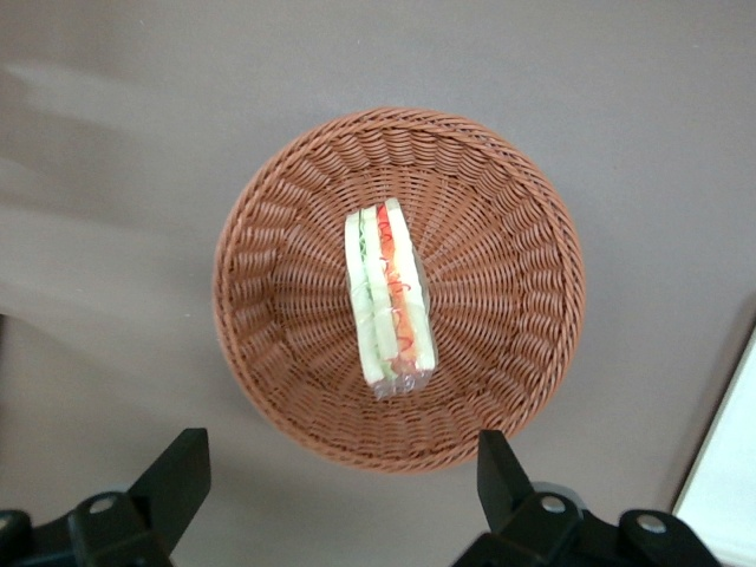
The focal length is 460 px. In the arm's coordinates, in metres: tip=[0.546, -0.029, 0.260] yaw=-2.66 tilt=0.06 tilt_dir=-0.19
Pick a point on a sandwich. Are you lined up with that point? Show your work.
Sandwich: at (391, 302)
Spot straight below the gripper: (370, 341)
Error right in the image ≈ 0.013 m
Error up in the image ≈ 0.023 m
Image right, in the arm's axes = (cos(yaw), sin(yaw)) = (cos(-2.66), sin(-2.66)) = (-0.886, -0.463)
Image up, in the arm's axes = (-sin(yaw), cos(yaw)) = (0.463, -0.886)
Move = error right × image right + error up × image up = 0.013 × (-0.886, -0.463) + 0.023 × (0.463, -0.886) = (-0.001, -0.026) m
New position = tip + move = (0.546, -0.029) + (-0.001, -0.026) = (0.545, -0.055) m
Distance to move = √((-0.001)² + (-0.026)²) = 0.026 m
Lined up (within 0.02 m)? 0.026 ≥ 0.02, so no
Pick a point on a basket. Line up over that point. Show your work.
Basket: at (497, 389)
Spot straight below the gripper: (370, 341)
Error right in the image ≈ 0.103 m
Error up in the image ≈ -0.066 m
Image right, in the arm's axes = (cos(yaw), sin(yaw)) = (cos(-2.66), sin(-2.66)) = (-0.886, -0.463)
Image up, in the arm's axes = (-sin(yaw), cos(yaw)) = (0.463, -0.886)
Move = error right × image right + error up × image up = 0.103 × (-0.886, -0.463) + (-0.066) × (0.463, -0.886) = (-0.122, 0.011) m
New position = tip + move = (0.546, -0.029) + (-0.122, 0.011) = (0.424, -0.018) m
Distance to move = √((-0.122)² + 0.011²) = 0.122 m
Lined up to begin with (within 0.02 m)? 0.122 ≥ 0.02, so no
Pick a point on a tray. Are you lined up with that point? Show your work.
Tray: at (725, 474)
Spot straight below the gripper: (370, 341)
Error right in the image ≈ 0.324 m
Error up in the image ≈ -0.161 m
Image right, in the arm's axes = (cos(yaw), sin(yaw)) = (cos(-2.66), sin(-2.66)) = (-0.886, -0.463)
Image up, in the arm's axes = (-sin(yaw), cos(yaw)) = (0.463, -0.886)
Move = error right × image right + error up × image up = 0.324 × (-0.886, -0.463) + (-0.161) × (0.463, -0.886) = (-0.362, -0.007) m
New position = tip + move = (0.546, -0.029) + (-0.362, -0.007) = (0.184, -0.036) m
Distance to move = √((-0.362)² + (-0.007)²) = 0.362 m
Lined up (within 0.02 m)? 0.362 ≥ 0.02, so no
